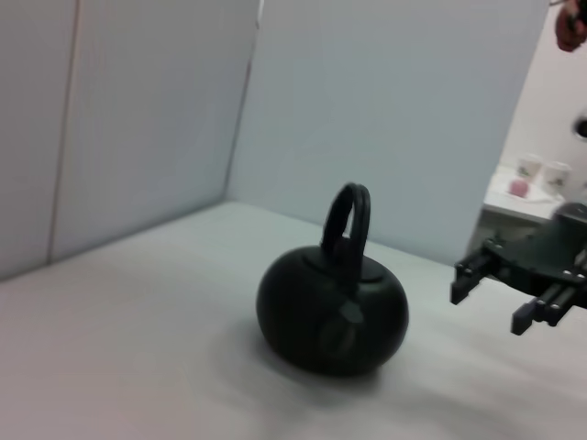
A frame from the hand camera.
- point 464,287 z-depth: 45 centimetres.
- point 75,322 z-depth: 47 centimetres.
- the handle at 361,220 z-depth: 42 centimetres.
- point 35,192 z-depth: 52 centimetres.
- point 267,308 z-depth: 46 centimetres.
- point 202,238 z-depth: 73 centimetres.
